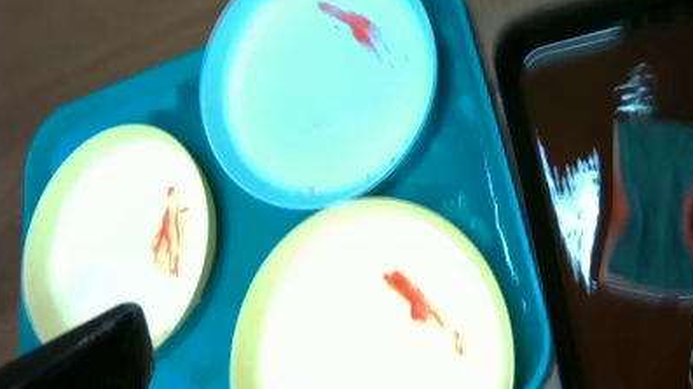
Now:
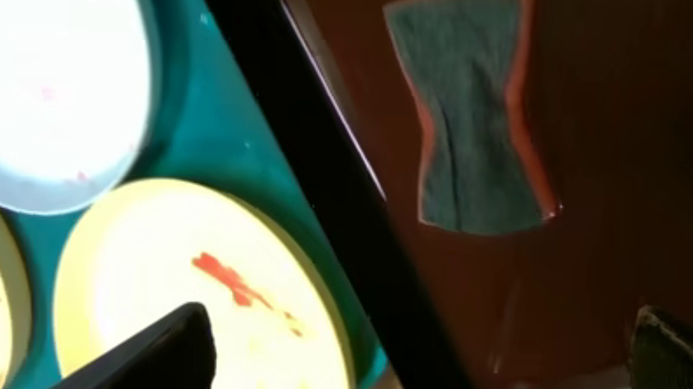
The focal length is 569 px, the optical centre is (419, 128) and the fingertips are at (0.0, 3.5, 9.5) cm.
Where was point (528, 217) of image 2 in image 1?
[687, 288]
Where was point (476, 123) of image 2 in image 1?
[670, 210]
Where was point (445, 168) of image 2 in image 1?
[636, 237]
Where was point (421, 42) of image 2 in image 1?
[638, 149]
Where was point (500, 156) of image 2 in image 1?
[678, 239]
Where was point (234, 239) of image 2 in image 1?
[431, 264]
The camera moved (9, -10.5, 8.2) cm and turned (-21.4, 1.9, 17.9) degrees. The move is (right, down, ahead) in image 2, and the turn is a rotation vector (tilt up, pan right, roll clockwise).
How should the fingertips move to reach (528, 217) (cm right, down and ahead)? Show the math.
Match in image 1: (687, 288)
Lens distortion: small
Without the rotation = (687, 288) rotated by (21.4, -1.9, -17.9) degrees = (665, -11)
Shift in y = -11 − 217 = -228 px
Pixels from centre = -11 − 128 = -139 px
Depth = (focal length × move down − pixels from centre × move ahead) / shift = (569 × (-10.5) − (-139) × 8.2) / (-228) = (-5974.5 − (-1139.8)) / (-228) = -4834.7 / (-228) = 21.2 cm
Right of the camera = (x − centre x) × depth / focal length = (528 − 419) × 21.2 / 569 = 4.1 cm
Down from the camera = (y − centre y) × depth / focal length = (217 − 128) × 21.2 / 569 = 3.3 cm
From the fingertips = (right, down, depth) − fingertips = (4.1, 3.3, 21.2) − (0.0, 3.5, 9.5) = (4.1, -0.2, 11.7) cm
Between the fingers? no
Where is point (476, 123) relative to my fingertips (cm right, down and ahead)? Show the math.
Match in image 1: (670, 210)
Lens distortion: small
Without the rotation = (670, 210) rotated by (21.4, -1.9, -17.9) degrees = (637, -84)
Shift in y = -84 − 123 = -207 px
Pixels from centre = -84 − 128 = -212 px
Depth = (focal length × move down − pixels from centre × move ahead) / shift = (569 × (-10.5) − (-212) × 8.2) / (-207) = (-5974.5 − (-1738.4)) / (-207) = -4236.1 / (-207) = 20.5 cm
Right of the camera = (x − centre x) × depth / focal length = (476 − 419) × 20.5 / 569 = 2.1 cm
Down from the camera = (y − centre y) × depth / focal length = (123 − 128) × 20.5 / 569 = -0.2 cm
From the fingertips = (right, down, depth) − fingertips = (2.1, -0.2, 20.5) − (0.0, 3.5, 9.5) = (2.1, -3.7, 11.0) cm
Between the fingers? no
